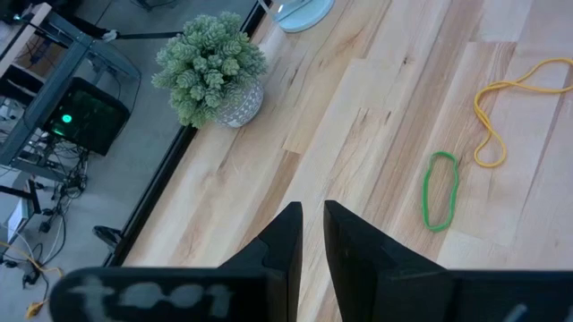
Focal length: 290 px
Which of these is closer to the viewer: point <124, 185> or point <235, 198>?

Point <235, 198>

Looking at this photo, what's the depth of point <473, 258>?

23.4 centimetres

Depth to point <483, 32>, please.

30.7 centimetres

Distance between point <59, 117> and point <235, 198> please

249.1 centimetres

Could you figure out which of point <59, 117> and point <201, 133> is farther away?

Point <59, 117>

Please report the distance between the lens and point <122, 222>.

193.9 centimetres

